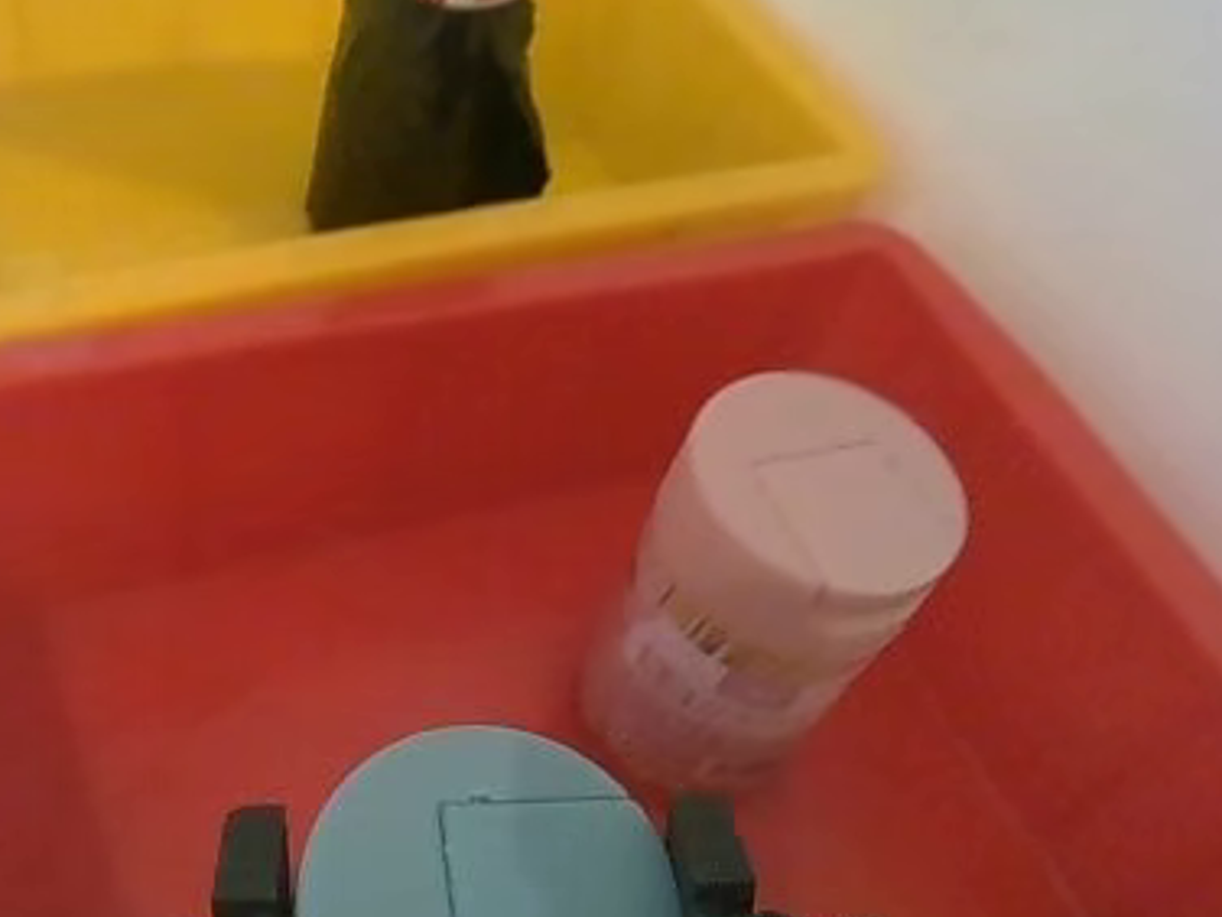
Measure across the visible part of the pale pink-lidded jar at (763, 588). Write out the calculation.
Actual size ≈ 4.4 cm
Opposite edges: (648, 530), (883, 648)
Size in pixels = √((883 - 648)² + (648 - 530)²) = 263 px
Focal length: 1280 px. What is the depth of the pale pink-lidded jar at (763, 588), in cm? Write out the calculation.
Depth = focal length · actual size / size in pixels = 1280 · 4.4 / 263 = 21.4 cm
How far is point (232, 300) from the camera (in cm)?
23.4
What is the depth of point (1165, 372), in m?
0.280
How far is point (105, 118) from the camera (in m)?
0.363
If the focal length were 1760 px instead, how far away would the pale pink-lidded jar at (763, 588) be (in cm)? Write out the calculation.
Depth = focal length · actual size / size in pixels = 1760 · 4.4 / 263 = 29.4 cm
